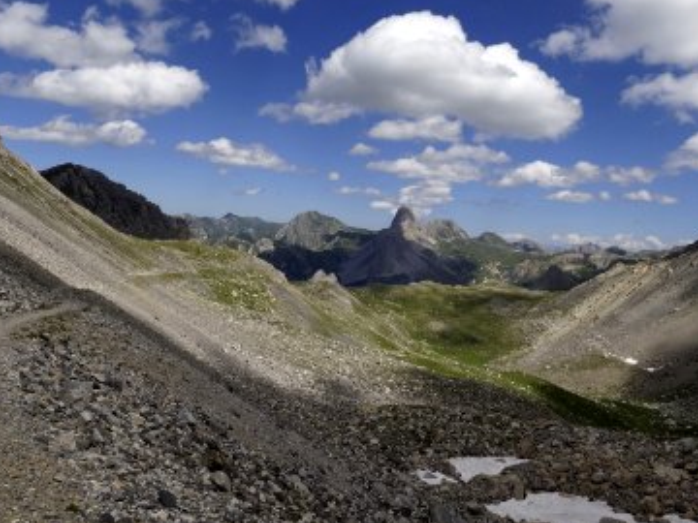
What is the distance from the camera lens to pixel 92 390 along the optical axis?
2161 cm

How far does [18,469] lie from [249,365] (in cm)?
3405

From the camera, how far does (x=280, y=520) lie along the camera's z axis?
1679 cm

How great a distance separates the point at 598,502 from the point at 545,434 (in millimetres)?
14770

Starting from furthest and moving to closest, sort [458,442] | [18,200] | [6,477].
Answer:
1. [18,200]
2. [458,442]
3. [6,477]

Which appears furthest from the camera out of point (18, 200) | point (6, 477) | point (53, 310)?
point (18, 200)

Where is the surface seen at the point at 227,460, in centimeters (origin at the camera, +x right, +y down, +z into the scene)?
(-302, 513, 1985)

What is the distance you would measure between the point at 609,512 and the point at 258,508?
17512 mm

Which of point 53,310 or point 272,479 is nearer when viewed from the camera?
point 272,479

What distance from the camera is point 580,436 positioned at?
45145 mm

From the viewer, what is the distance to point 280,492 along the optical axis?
1923cm

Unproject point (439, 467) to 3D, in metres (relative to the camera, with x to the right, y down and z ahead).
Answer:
(4.53, 9.85, 35.73)

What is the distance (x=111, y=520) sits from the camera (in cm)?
1354

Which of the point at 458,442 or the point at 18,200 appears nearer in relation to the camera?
the point at 458,442

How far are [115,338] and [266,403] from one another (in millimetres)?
11994

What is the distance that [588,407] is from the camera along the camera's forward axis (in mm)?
70501

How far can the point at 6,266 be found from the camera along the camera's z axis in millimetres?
40886

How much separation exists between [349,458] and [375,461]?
3130 mm

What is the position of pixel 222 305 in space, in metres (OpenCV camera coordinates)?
(-12.01, 4.15, 74.61)

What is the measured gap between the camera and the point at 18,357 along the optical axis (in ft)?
73.7

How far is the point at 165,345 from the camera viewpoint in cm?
3979

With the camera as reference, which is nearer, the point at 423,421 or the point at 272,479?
the point at 272,479

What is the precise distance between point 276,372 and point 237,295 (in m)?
30.4
